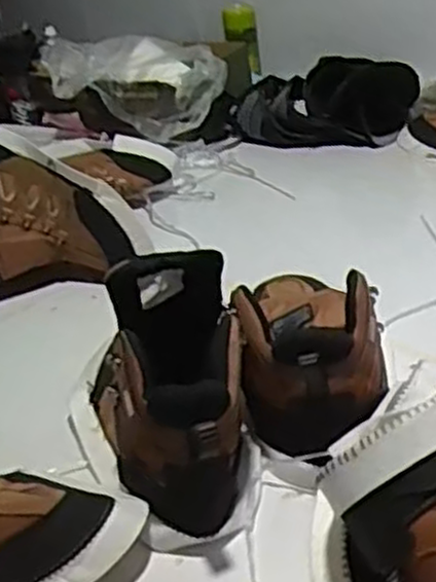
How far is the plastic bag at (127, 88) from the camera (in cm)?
135.8
